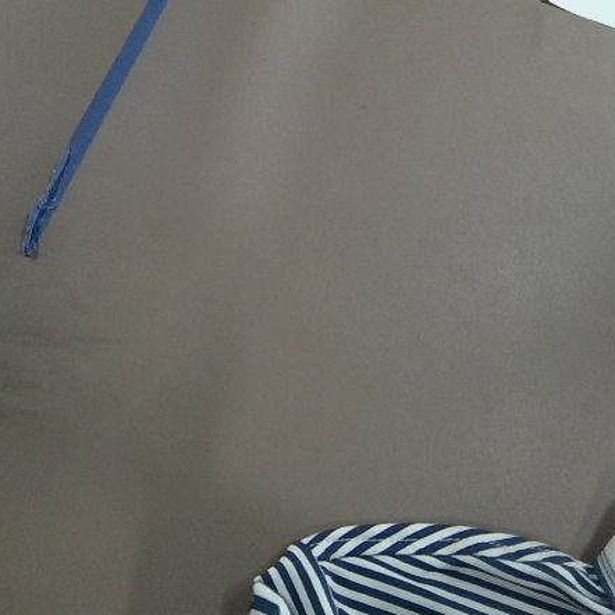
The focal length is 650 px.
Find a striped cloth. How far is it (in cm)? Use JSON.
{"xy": [383, 594], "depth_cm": 24.2}
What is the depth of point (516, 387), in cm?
28.0
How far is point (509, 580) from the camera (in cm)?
24.6
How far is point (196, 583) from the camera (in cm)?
23.9
